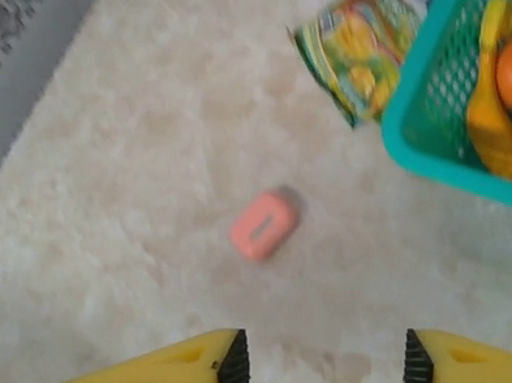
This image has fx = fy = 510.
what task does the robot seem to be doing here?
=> probably reaching to pick something up
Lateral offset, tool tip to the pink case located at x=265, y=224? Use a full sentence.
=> The TCP must translate sideways to align with the pink case located at x=265, y=224, by 2.0 inches to the left.
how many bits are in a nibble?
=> four bits
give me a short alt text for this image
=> A gripper's view of a worktop with a small rounded object, a snack-style packet and a basket.
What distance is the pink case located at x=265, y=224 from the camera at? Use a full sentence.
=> From the lens, the pink case located at x=265, y=224 is about 17.1 inches away.
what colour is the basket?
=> teal green
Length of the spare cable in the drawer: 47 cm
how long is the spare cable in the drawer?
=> The spare cable in the drawer is 47 cm long.
